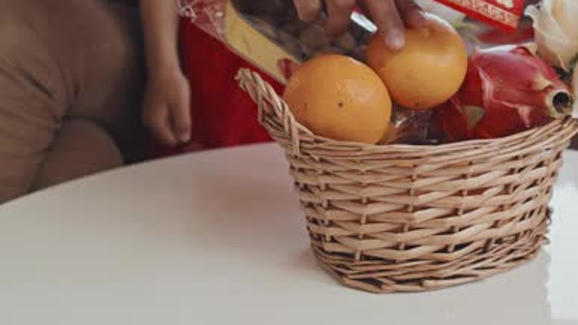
- Estimate the orange @ (340, 99)'s real width, not how big it looks in the image. No need to be exact.
- ~7 cm
- how far the wicker basket @ (418, 199) from the orange @ (340, 99)
No need to be exact.
- ~9 cm
- How far off is the orange @ (340, 99) from whoever took this picture? No need to be exact.
- ~100 cm
